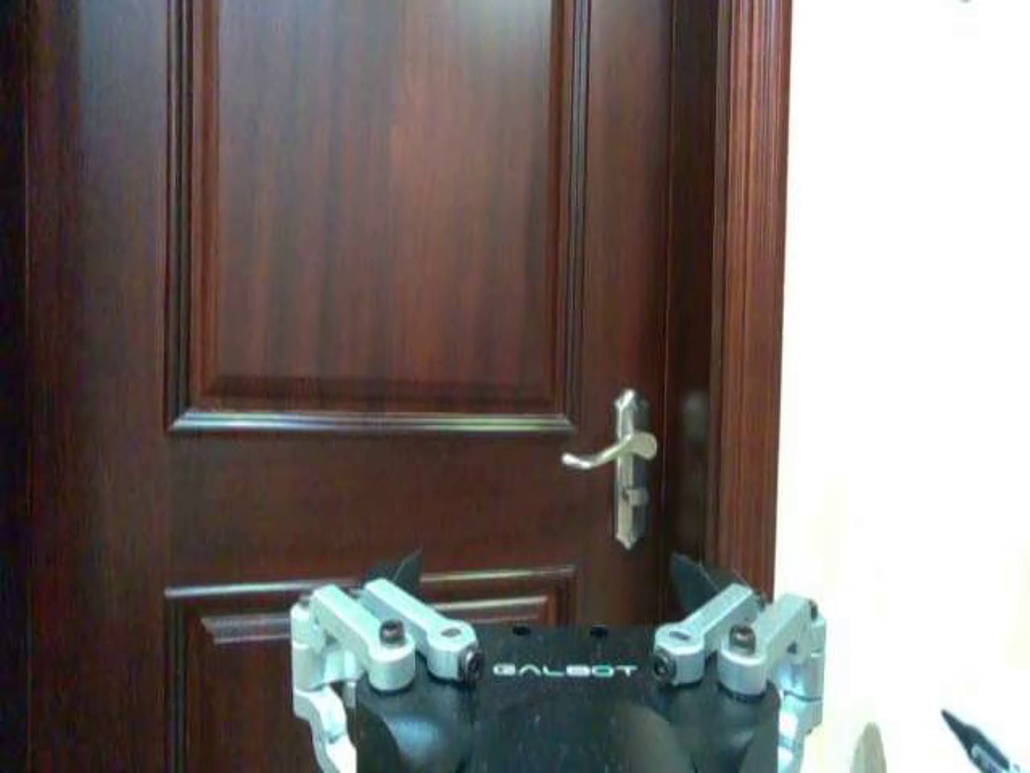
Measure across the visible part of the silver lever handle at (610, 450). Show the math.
Physical size ≈ 11.2 cm
Edge pixels: (561, 459), (657, 443)
Apparent size = √((657 − 561)² + (459 − 443)²) = 97 px
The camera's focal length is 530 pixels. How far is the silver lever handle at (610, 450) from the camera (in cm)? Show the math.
Depth = focal length × physical size ÷ apparent size = 530 × 11.2 ÷ 97 = 61.2 cm
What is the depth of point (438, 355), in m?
0.60
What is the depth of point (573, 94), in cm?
63.3
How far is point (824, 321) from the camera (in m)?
0.61
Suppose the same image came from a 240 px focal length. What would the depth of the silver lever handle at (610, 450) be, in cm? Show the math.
Depth = focal length × physical size ÷ apparent size = 240 × 11.2 ÷ 97 = 27.7 cm
